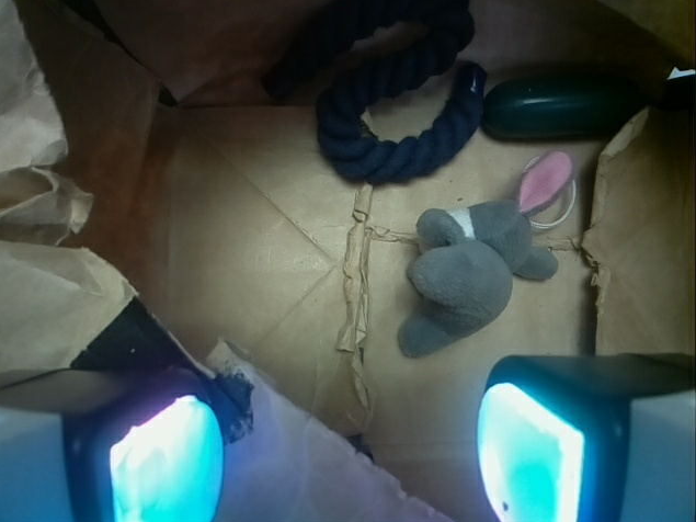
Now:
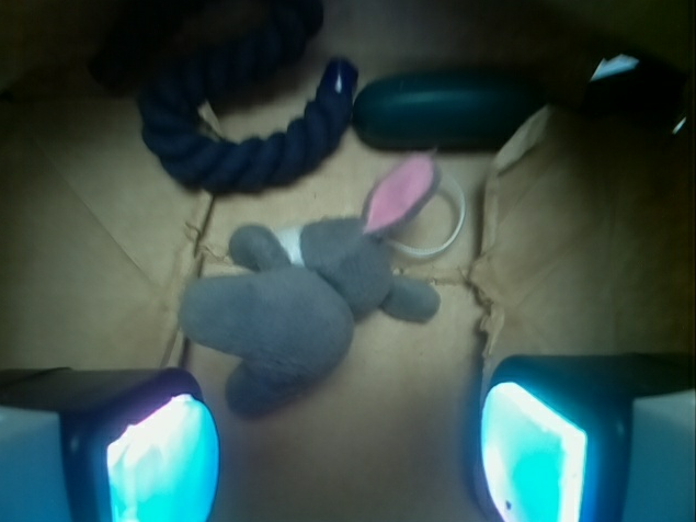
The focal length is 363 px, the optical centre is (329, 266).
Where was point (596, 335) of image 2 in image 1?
[673, 286]
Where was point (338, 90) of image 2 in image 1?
[474, 93]
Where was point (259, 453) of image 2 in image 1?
[422, 386]
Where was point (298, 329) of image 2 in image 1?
[492, 285]
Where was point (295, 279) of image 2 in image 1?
[482, 248]
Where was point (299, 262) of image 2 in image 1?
[472, 236]
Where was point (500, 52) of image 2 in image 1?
[599, 58]
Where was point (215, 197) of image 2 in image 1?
[374, 187]
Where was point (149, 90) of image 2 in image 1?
[326, 100]
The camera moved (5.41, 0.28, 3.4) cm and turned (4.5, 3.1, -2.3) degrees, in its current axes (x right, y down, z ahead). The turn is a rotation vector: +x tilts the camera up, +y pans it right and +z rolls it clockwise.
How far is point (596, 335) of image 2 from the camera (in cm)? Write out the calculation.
Match in image 1: (673, 286)
Lens distortion: too large to triangulate
Estimated depth ≈ 12.9 cm
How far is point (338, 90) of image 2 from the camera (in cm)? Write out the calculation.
Match in image 1: (474, 93)
Lens distortion: small
Corrected for the turn = (474, 93) rotated by (-4.5, -3.1, 2.3) degrees = (453, 135)
Shift in x = 453 - 338 = 115 px
Pixels from centre = 453 - 329 = 124 px
Depth = (focal length · move right - pixels from centre · move ahead) / shift = (363 · 5.41 - 124 · 3.4) / 115 = (1963.83 - 421.6) / 115 = 1542.23 / 115 = 13.4 cm
